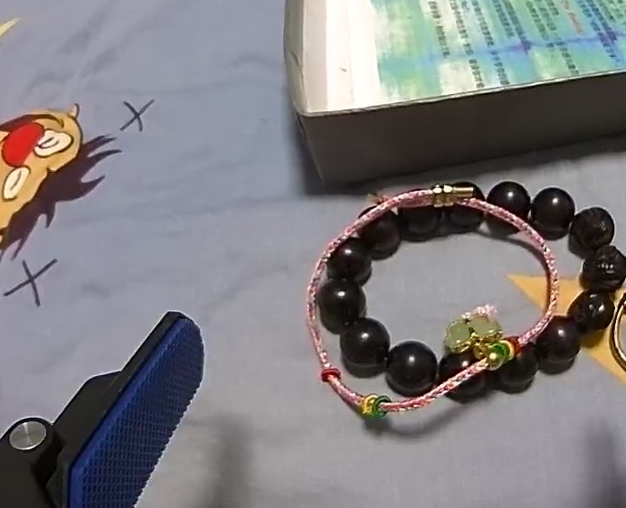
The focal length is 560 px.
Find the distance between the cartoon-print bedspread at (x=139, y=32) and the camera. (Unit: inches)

11.3 in.

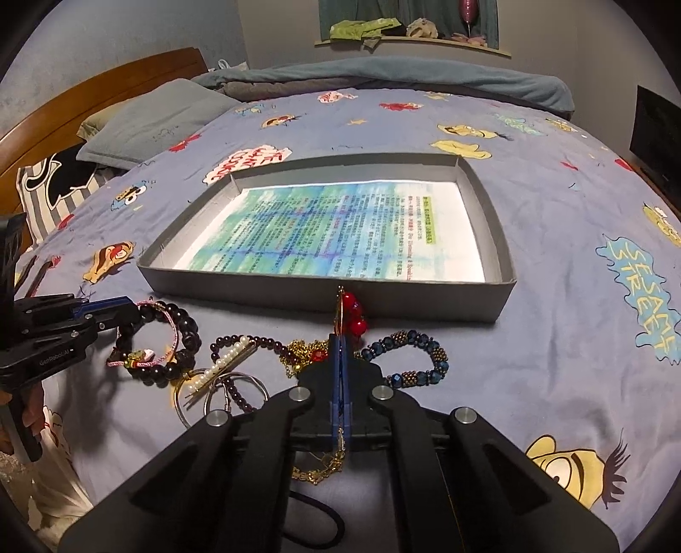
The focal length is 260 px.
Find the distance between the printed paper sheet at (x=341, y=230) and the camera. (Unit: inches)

9.0 in.

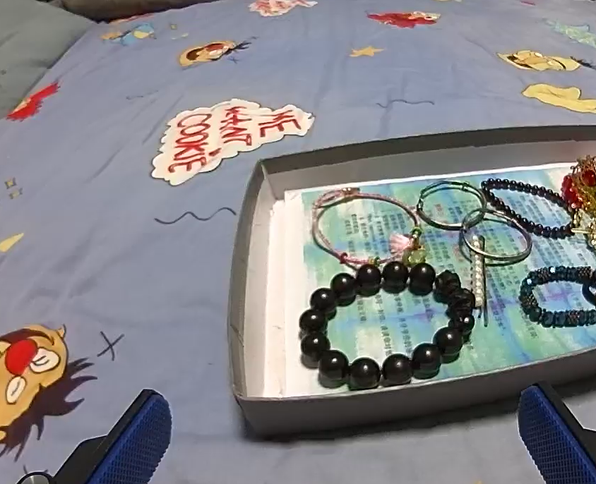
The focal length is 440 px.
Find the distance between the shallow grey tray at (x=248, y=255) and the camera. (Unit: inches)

9.7 in.

